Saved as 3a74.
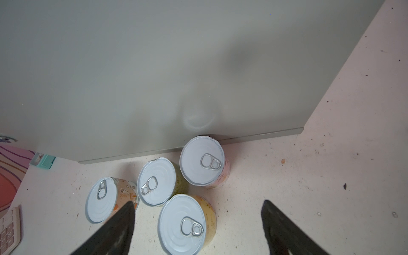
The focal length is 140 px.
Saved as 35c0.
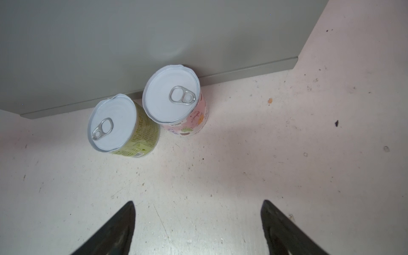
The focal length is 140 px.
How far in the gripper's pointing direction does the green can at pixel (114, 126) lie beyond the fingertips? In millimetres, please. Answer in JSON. {"estimate_mm": 104}
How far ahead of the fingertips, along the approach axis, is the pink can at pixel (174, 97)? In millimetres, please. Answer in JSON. {"estimate_mm": 108}
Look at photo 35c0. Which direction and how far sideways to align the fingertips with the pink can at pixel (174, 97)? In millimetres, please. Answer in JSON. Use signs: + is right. {"right_mm": -23}
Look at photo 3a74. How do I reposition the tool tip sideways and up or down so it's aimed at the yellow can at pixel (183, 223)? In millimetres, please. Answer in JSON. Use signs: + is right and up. {"right_mm": -15, "up_mm": -115}
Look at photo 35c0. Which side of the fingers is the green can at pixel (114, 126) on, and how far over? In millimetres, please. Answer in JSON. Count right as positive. {"right_mm": -101}
